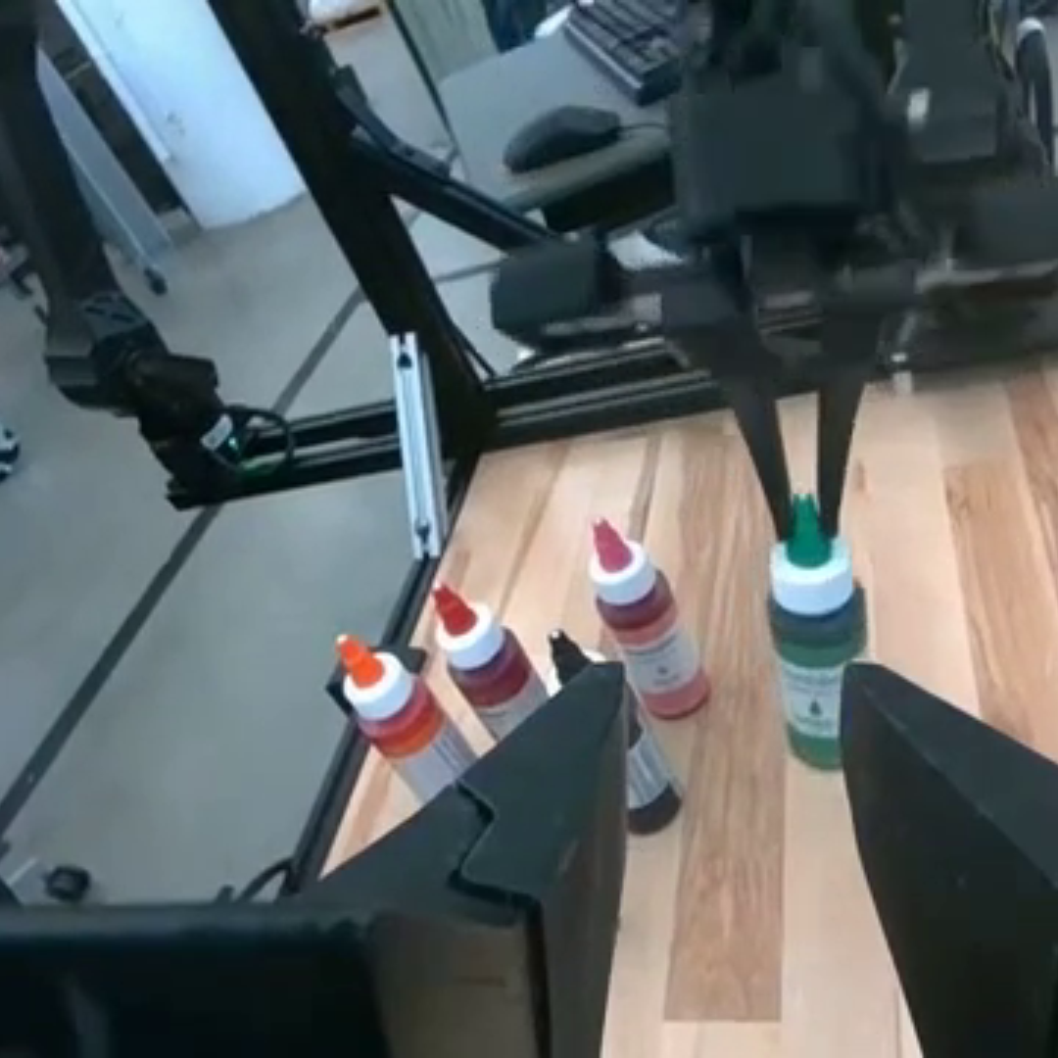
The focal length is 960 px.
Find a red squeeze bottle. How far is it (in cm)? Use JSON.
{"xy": [486, 662], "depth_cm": 42.5}
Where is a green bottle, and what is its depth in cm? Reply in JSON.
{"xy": [821, 618], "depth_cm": 31.9}
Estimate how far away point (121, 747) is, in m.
1.923
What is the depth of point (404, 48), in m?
3.609
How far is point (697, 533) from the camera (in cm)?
57.2
